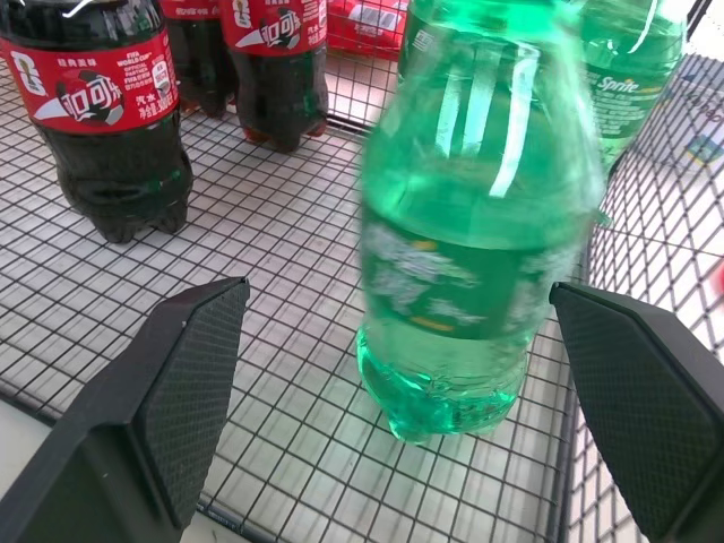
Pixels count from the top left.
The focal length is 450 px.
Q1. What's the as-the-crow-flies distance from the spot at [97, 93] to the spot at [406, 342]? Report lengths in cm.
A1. Roughly 15.2 cm in a straight line.

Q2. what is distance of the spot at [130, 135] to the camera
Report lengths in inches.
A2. It's about 7.4 in away.

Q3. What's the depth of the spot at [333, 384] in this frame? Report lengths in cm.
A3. Maybe 18.8 cm.

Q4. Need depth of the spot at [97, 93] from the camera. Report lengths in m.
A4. Estimated at 0.172 m.

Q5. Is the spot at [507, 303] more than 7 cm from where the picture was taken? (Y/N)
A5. Y

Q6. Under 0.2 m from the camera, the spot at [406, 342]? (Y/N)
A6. Y

